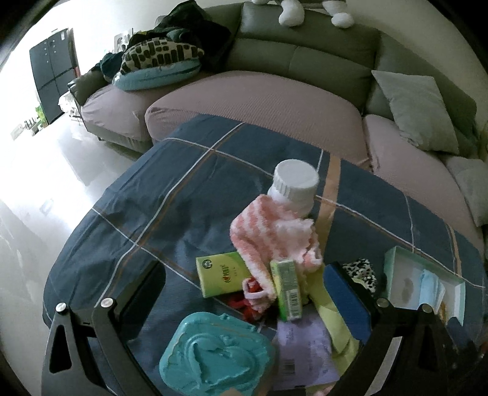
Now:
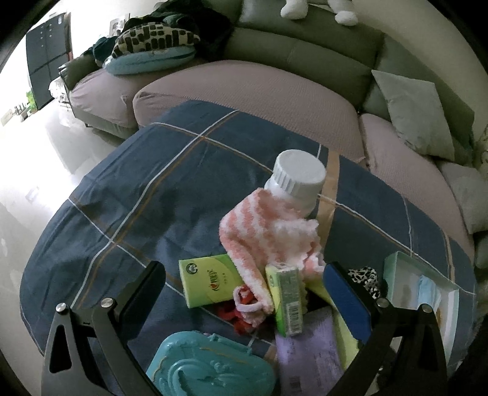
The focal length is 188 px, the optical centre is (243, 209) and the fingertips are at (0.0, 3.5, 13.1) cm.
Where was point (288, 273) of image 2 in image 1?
[287, 264]
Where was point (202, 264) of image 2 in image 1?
[216, 260]
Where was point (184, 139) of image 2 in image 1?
[197, 153]
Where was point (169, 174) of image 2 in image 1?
[185, 185]
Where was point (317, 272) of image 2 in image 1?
[314, 264]
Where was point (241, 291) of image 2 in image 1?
[249, 281]
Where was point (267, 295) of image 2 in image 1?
[270, 285]
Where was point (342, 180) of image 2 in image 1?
[342, 183]
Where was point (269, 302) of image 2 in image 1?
[272, 290]
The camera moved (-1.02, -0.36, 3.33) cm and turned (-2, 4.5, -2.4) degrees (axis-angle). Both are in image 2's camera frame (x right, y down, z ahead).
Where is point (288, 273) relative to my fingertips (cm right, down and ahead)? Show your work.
Match in image 1: (287, 264)
Lens distortion: small
With the camera's turn undone = (287, 264) rotated by (2, -4.5, 2.4) degrees = (269, 258)
Disparity in x = 269 - 288 = -19 px
Pixels from centre = 269 - 243 = 26 px
Depth = (focal length * move right - pixels from centre * move ahead) / disparity = (188 * (-1.02) - 26 * 3.33) / (-19) = (-191.76 - 86.58) / (-19) = -278.34 / (-19) = 14.6 cm
Right of the camera ~ 3.8 cm
Down from the camera ~ 5.3 cm
From the fingertips = (right, down, depth) - fingertips = (3.8, 5.3, 14.6) - (0.0, 3.5, 13.1) = (3.8, 1.8, 1.5) cm
If I closed now, would that point be between the fingertips? no
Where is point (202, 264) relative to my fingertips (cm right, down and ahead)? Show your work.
Match in image 1: (216, 260)
Lens distortion: small
With the camera's turn undone = (216, 260) rotated by (2, -4.5, 2.4) degrees = (199, 252)
Disparity in y = 252 - 264 = -12 px
Pixels from centre = 252 - 209 = 43 px
Depth = (focal length * move down - pixels from centre * move ahead) / disparity = (188 * (-0.36) - 43 * 3.33) / (-12) = (-67.68 - 143.19) / (-12) = -210.87 / (-12) = 17.6 cm
Right of the camera ~ -4.0 cm
Down from the camera ~ 5.4 cm
From the fingertips = (right, down, depth) - fingertips = (-4.0, 5.4, 17.6) - (0.0, 3.5, 13.1) = (-4.0, 1.9, 4.5) cm
If I closed now, would that point be between the fingertips? no
